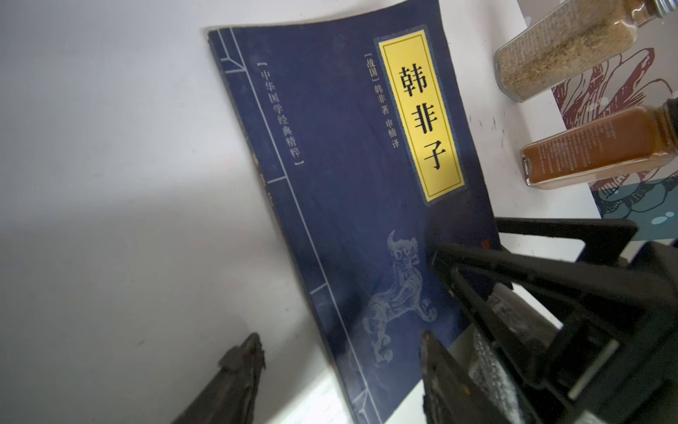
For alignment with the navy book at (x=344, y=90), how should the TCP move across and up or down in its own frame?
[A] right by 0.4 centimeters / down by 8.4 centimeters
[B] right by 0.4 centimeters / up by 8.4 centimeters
B
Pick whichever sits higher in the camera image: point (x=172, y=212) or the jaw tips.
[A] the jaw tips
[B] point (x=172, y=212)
B
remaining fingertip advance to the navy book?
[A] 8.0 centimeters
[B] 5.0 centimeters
A
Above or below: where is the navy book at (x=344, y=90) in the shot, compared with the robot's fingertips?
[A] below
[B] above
B
